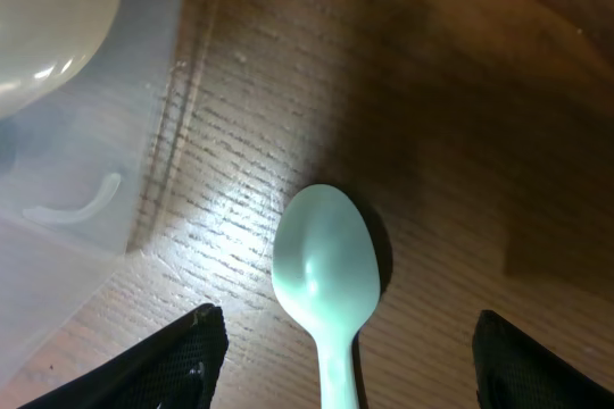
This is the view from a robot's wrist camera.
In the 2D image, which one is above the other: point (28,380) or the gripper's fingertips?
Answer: The gripper's fingertips
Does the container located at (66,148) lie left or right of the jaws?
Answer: Left
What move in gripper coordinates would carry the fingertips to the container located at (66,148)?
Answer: Left: 0.087 m, up: 0.039 m, forward: 0.039 m
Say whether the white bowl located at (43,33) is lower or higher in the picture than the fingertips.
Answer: Higher
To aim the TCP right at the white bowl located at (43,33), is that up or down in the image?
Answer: Up
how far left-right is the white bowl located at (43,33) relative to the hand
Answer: Left: 0.083 m
